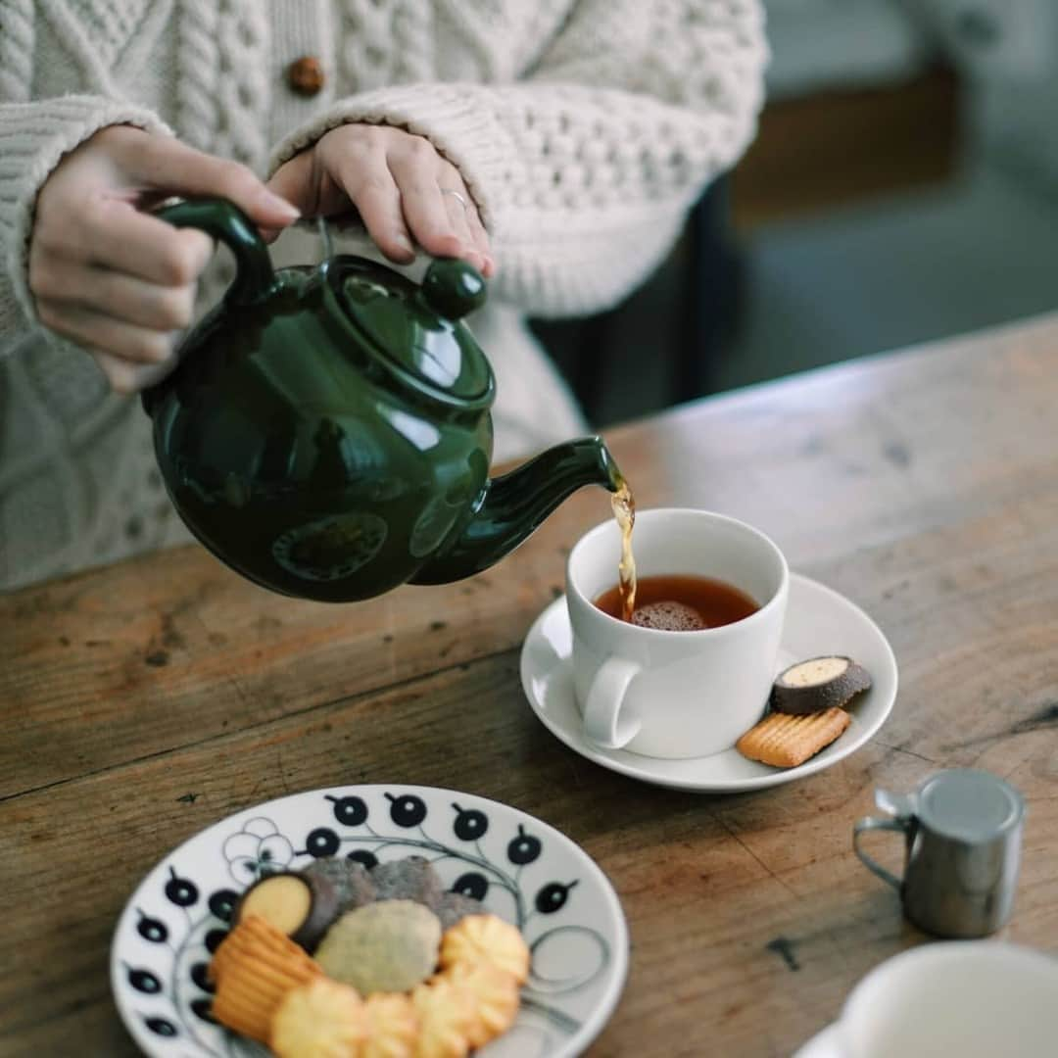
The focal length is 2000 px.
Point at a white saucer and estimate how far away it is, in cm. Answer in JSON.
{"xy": [728, 767], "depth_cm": 84.3}
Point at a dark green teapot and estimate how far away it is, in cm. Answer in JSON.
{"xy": [347, 424], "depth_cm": 74.1}
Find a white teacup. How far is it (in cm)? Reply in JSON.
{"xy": [674, 664], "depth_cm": 82.1}
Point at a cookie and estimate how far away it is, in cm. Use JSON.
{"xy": [382, 947], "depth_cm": 73.2}
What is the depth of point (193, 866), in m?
0.786
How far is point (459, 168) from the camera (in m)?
0.932
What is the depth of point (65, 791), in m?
0.867
